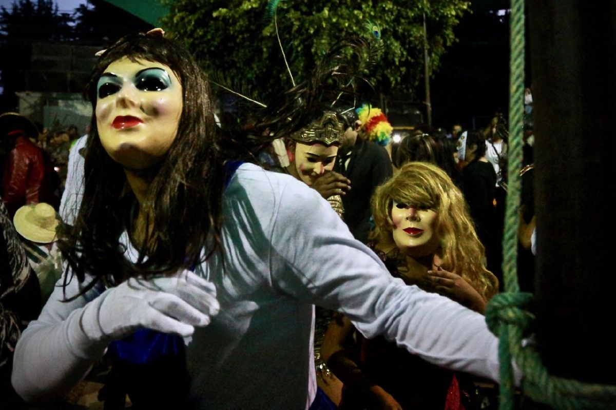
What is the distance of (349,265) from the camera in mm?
1447

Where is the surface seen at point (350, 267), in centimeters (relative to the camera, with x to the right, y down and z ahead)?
(10, 15, 144)

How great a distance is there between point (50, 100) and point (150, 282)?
1705cm

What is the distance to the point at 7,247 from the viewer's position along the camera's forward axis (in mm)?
2186

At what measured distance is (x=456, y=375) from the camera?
2443 mm

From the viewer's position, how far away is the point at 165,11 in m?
14.0

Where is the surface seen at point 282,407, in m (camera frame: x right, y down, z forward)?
(-0.07, 0.53, 1.59)

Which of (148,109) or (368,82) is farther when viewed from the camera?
(368,82)

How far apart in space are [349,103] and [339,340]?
107 centimetres

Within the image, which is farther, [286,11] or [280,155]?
[286,11]

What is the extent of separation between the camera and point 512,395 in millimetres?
952

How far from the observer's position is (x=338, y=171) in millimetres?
4359

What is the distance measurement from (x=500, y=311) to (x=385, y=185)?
1978 mm

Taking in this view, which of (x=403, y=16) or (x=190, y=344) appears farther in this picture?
(x=403, y=16)

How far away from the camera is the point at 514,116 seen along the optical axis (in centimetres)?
95

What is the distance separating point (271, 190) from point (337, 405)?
1.67 metres

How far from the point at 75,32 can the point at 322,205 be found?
1147 inches

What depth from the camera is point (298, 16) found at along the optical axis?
1179 centimetres

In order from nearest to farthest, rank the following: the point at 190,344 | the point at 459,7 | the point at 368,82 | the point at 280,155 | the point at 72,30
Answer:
the point at 190,344 → the point at 368,82 → the point at 280,155 → the point at 459,7 → the point at 72,30

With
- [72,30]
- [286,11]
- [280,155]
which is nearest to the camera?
[280,155]

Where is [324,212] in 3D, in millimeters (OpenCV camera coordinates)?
(40, 20, 1516)

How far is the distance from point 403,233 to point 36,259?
6.18 ft

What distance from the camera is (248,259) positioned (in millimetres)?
1499
